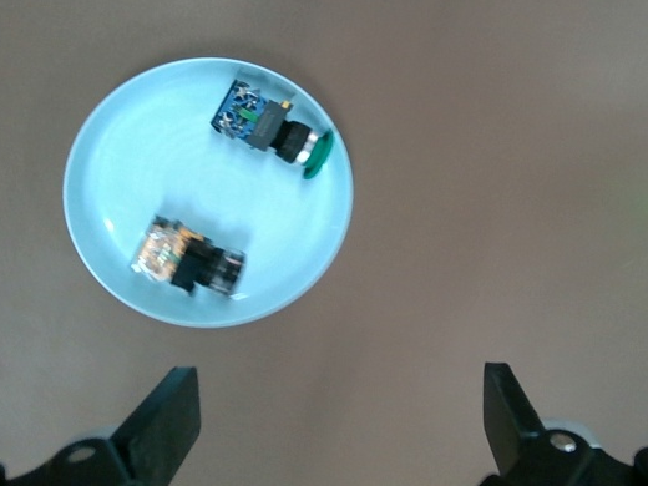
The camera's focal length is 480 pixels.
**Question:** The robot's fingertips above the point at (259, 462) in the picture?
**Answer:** Yes

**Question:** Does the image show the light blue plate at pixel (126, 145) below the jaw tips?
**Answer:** No

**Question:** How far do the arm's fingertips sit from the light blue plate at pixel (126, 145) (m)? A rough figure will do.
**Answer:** About 0.23m

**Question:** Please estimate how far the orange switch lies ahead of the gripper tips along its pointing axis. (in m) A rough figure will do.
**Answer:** About 0.15m

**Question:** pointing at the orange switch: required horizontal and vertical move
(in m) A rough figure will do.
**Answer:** Left 0.11m, up 0.01m

